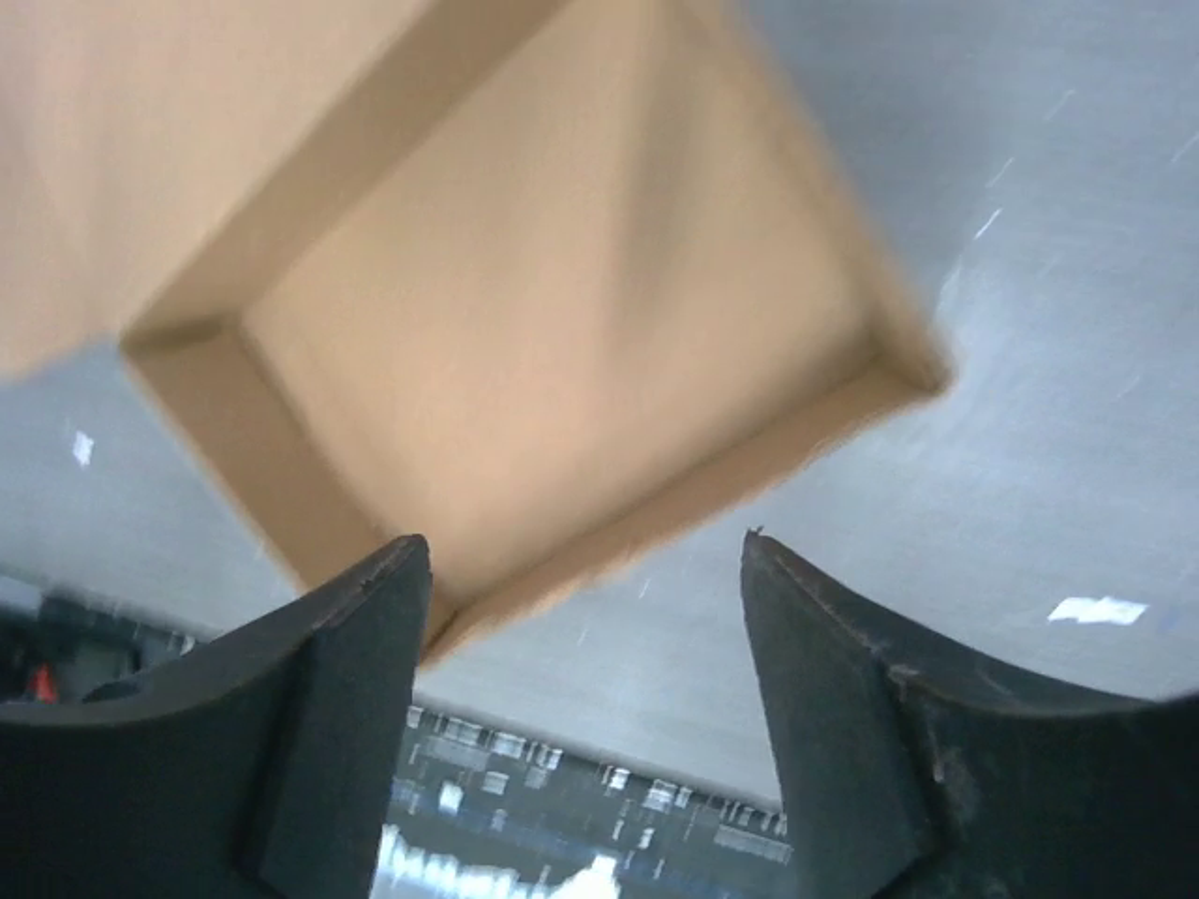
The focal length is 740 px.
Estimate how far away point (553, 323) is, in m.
0.312
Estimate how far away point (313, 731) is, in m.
0.088
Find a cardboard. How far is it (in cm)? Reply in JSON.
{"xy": [559, 291], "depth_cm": 30.7}
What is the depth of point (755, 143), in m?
0.270
